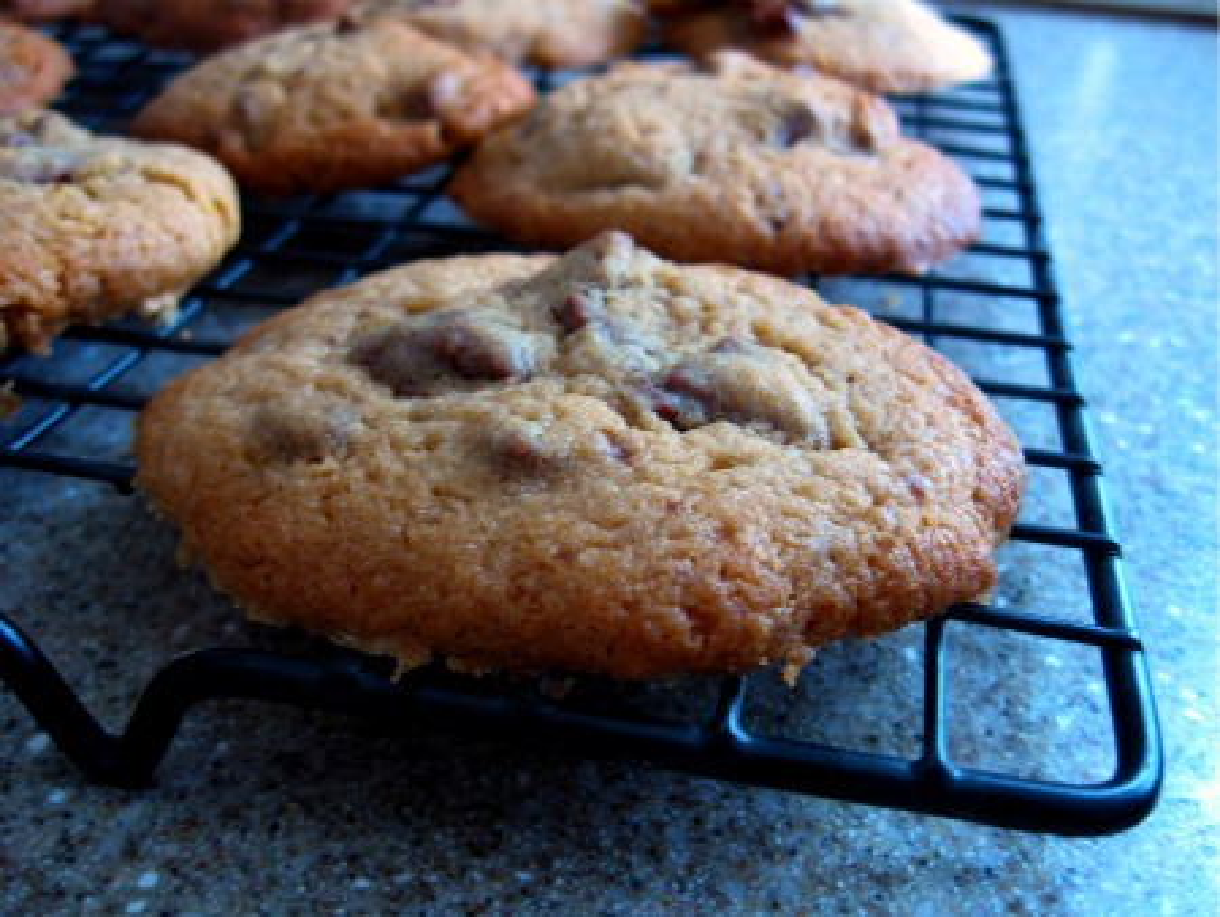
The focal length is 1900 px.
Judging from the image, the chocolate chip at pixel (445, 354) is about 0.6 inches long.
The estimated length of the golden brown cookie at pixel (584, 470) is 2.8 inches.
